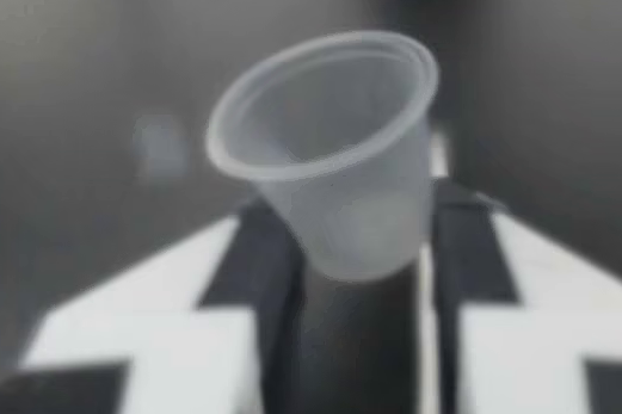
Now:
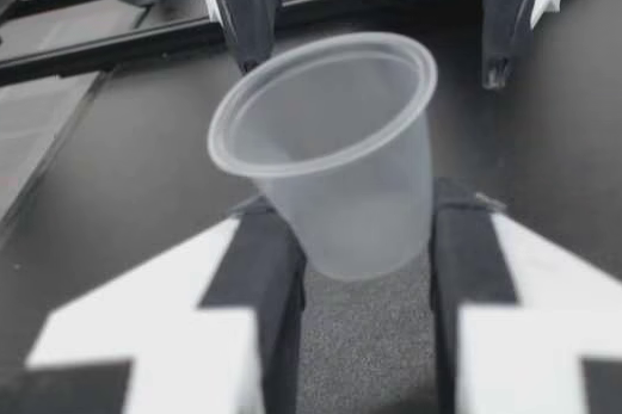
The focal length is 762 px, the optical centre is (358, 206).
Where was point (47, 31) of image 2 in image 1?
out of view
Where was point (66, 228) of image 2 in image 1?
out of view
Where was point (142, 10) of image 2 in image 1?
out of view
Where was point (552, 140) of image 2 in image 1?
[512, 20]
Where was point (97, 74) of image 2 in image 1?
out of view
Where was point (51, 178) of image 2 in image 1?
out of view
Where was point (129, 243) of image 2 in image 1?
out of view
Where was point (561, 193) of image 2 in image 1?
[518, 76]
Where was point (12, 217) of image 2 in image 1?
out of view
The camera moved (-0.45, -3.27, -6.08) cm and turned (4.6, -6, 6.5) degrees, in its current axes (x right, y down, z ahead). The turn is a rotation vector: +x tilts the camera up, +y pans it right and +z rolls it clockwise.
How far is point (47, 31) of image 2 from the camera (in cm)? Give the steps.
In image 1: out of view, so can't triangulate
Estimated depth ≈ 76.5 cm
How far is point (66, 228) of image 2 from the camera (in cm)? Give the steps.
In image 1: out of view, so can't triangulate
Estimated depth ≈ 47.2 cm
